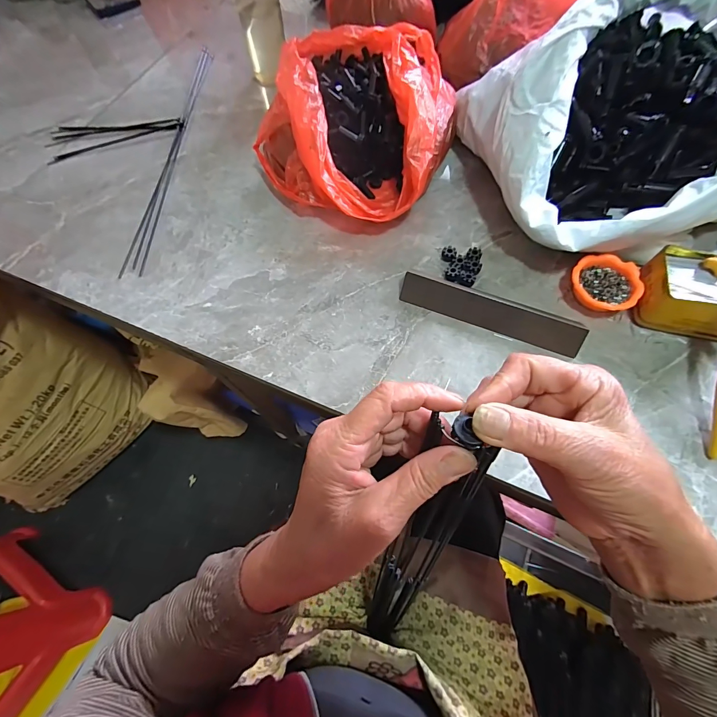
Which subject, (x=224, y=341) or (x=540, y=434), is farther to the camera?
(x=224, y=341)

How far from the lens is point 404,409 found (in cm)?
19.4

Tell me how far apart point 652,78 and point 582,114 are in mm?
80

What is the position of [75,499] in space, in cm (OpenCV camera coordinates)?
(-90.3, 45.1, 114.8)

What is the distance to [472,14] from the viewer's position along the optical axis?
0.575 meters

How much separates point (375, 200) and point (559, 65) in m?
0.257

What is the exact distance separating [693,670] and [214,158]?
0.758m

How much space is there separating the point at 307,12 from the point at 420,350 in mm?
863

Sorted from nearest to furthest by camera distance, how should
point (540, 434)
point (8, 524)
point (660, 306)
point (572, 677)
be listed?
point (540, 434) → point (660, 306) → point (572, 677) → point (8, 524)

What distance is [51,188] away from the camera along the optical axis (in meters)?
0.573

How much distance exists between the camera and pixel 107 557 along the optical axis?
1117mm

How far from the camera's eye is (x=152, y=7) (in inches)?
31.66

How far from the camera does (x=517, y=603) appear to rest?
883 millimetres

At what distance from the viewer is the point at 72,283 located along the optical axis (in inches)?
19.30

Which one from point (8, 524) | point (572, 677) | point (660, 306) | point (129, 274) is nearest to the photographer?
point (660, 306)

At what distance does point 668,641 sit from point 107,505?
1392 mm

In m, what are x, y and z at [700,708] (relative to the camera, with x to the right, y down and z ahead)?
(0.204, 0.209, 0.214)

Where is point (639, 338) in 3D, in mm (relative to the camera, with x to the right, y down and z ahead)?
(337, -24, 431)

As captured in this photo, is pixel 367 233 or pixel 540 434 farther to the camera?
pixel 367 233

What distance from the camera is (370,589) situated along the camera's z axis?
47.9cm

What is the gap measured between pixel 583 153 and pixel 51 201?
781 millimetres

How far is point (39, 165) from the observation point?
0.594 metres

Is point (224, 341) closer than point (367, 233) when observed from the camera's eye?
Yes
